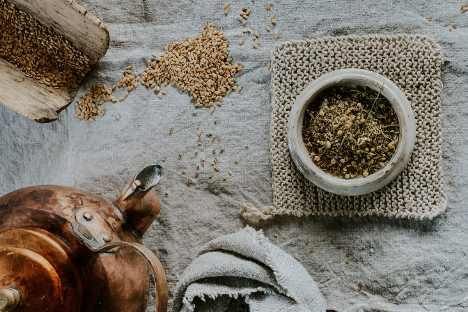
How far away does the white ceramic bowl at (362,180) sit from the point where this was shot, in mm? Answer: 405 mm.
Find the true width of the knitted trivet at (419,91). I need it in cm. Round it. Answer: 15 cm.
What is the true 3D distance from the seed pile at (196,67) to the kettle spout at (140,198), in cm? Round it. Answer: 14 cm.
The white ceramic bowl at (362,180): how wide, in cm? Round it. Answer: 10 cm.
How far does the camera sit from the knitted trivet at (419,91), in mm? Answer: 427 mm.
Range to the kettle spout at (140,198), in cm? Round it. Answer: 38 cm.
